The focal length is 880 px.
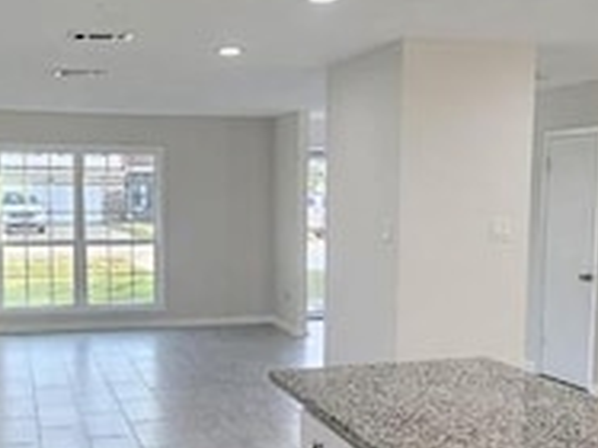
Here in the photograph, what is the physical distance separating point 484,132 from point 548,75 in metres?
1.58

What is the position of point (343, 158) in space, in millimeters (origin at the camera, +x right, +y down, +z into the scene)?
(262, -397, 5514)

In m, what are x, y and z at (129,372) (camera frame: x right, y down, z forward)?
(-1.40, 1.22, 7.05)

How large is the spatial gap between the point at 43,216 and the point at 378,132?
5222 millimetres

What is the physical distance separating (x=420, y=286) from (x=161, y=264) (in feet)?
17.2

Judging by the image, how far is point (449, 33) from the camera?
4594mm

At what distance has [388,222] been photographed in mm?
4884

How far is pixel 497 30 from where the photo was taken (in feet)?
14.9

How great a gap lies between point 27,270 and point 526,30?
6.25 m

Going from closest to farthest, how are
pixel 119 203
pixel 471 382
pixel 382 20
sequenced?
pixel 471 382
pixel 382 20
pixel 119 203

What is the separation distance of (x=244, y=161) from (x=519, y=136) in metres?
5.18

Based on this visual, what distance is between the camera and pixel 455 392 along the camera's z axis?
267cm

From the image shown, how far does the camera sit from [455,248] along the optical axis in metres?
4.84

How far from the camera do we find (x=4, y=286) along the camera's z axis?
9.02 meters

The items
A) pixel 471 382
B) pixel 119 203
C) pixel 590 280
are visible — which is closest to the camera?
pixel 471 382

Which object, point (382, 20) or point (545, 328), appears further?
point (545, 328)

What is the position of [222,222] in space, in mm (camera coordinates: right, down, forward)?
(-875, -3, 9724)

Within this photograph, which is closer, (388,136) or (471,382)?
(471,382)

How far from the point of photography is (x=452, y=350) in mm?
4880

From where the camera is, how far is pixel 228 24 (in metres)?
4.33

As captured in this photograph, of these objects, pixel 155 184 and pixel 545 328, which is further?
pixel 155 184

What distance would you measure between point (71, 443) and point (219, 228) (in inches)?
189

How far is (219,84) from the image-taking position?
22.4ft
